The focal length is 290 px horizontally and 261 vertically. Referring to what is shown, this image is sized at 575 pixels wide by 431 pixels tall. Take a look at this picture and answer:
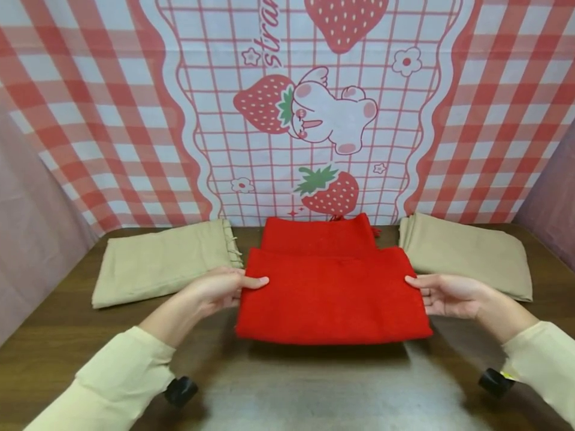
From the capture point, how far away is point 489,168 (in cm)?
58.5

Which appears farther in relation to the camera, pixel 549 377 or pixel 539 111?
pixel 539 111

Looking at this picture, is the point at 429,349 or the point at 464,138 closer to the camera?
the point at 429,349

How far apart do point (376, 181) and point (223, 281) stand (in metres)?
0.402

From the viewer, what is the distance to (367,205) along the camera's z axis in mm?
660

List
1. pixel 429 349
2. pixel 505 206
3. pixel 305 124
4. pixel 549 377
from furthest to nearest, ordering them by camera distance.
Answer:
pixel 505 206 > pixel 305 124 > pixel 429 349 > pixel 549 377

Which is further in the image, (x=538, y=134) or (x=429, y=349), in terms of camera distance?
(x=538, y=134)

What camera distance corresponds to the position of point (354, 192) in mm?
641

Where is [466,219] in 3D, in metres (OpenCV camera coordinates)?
(0.434, 0.012, 0.673)

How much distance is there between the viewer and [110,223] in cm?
70.1

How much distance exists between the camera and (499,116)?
51.4cm

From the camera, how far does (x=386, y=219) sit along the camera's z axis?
2.248ft

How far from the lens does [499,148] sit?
55.5cm

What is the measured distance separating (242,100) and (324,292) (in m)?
0.368

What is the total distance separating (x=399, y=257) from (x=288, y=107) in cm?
34.0

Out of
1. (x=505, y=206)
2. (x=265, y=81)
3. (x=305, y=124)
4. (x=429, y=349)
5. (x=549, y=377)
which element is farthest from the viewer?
(x=505, y=206)

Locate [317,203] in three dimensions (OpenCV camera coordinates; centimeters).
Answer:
(6.9, -3.1, 65.4)

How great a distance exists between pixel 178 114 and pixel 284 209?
0.977 feet

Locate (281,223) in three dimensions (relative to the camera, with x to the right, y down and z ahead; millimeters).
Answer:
(-13, 20, 667)

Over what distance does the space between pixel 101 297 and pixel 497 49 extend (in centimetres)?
78.8

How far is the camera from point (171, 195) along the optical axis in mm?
648

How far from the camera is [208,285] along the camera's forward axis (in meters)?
0.372

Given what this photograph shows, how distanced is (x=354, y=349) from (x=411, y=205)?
0.380 meters
